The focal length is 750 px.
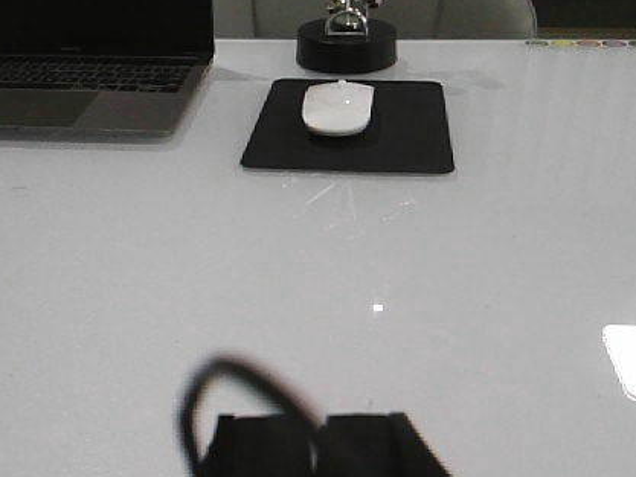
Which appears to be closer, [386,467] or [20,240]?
[386,467]

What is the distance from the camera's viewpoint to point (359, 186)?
551 mm

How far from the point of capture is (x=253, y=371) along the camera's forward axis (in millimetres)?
372

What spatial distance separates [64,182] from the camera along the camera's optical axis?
555 millimetres

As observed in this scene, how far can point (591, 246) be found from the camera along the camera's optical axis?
0.479 m

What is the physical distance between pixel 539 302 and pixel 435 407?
11.0cm

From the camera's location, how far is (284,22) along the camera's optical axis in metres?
1.050

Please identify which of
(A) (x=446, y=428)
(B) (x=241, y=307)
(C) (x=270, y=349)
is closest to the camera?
(A) (x=446, y=428)

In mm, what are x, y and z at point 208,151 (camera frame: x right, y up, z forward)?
(-88, 70, 605)

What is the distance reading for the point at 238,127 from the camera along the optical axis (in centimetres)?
64.9

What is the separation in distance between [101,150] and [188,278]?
212 mm

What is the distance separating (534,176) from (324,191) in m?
0.159

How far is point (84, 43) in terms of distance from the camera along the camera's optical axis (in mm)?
799

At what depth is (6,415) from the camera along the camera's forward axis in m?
0.344

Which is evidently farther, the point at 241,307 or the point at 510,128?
the point at 510,128

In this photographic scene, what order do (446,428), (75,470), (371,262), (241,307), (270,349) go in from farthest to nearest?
1. (371,262)
2. (241,307)
3. (270,349)
4. (446,428)
5. (75,470)

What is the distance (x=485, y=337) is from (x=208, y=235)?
0.633 ft

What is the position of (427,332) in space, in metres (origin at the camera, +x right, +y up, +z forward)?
(0.059, -0.050, 0.400)

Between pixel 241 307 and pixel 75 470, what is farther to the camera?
pixel 241 307

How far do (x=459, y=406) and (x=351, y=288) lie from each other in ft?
0.355

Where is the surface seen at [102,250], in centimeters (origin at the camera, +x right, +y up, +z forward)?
(-13.6, -0.8, 47.2)

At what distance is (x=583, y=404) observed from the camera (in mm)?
353

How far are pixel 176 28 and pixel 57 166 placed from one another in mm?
271
